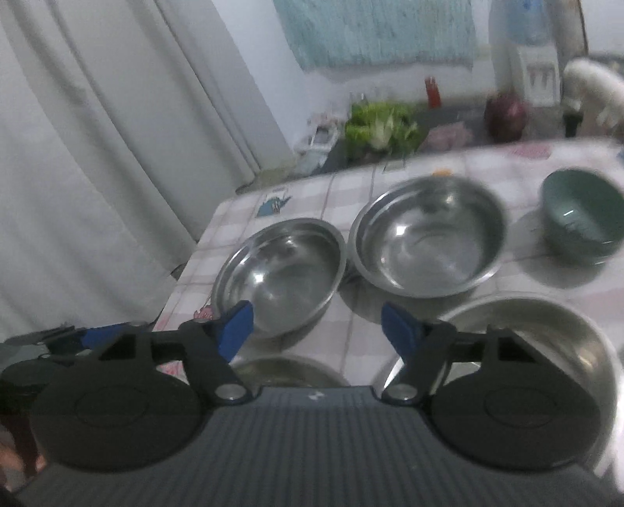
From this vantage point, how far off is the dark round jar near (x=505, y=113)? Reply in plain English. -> The camera sees the dark round jar near (x=505, y=113) at a depth of 17.1 in.
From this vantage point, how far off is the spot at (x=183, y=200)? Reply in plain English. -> The camera sees the spot at (x=183, y=200) at a depth of 55.2 in.
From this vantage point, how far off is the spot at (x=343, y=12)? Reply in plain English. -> The camera sees the spot at (x=343, y=12) at a depth of 57.5 in.
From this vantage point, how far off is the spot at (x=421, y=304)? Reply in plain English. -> The camera sees the spot at (x=421, y=304) at a depth of 10.7 in.
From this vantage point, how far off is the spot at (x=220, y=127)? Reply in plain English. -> The camera sees the spot at (x=220, y=127) at a depth of 62.2 in.
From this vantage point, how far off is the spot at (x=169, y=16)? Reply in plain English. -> The camera sees the spot at (x=169, y=16) at a depth of 44.5 in.
